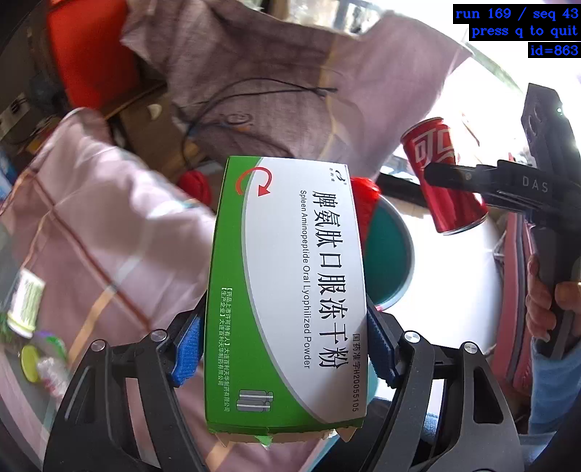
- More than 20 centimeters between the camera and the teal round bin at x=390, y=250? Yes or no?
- Yes
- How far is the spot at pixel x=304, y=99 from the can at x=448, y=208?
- roughly 40.1 centimeters
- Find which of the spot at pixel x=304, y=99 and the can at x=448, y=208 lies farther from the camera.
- The spot at pixel x=304, y=99 is farther.
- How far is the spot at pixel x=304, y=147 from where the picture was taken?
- The spot at pixel x=304, y=147 sits about 39.8 centimeters away.
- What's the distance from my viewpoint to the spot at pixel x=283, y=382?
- It's 7.5 centimeters away.
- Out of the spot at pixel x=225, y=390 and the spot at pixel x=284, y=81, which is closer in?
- The spot at pixel x=225, y=390 is nearer the lens.
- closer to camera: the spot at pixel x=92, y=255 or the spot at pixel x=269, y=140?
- It looks like the spot at pixel x=92, y=255 is nearer.
